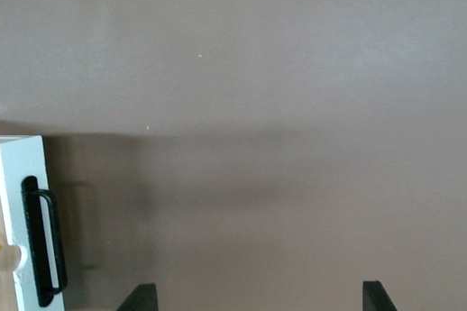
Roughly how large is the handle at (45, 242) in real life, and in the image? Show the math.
Real span ≈ 18.0 cm
Endpoints: (36, 178), (53, 295)
Span in pixels = √((53 − 36)² + (295 − 178)²) = 118 px
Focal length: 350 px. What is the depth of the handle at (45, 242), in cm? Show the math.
Depth = focal length × real span ÷ span in pixels = 350 × 18.0 ÷ 118 = 53.4 cm
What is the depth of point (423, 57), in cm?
53.5
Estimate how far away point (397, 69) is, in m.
0.543
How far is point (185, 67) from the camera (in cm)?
57.6
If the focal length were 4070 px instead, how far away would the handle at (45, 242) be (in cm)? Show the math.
Depth = focal length × real span ÷ span in pixels = 4070 × 18.0 ÷ 118 = 620.8 cm
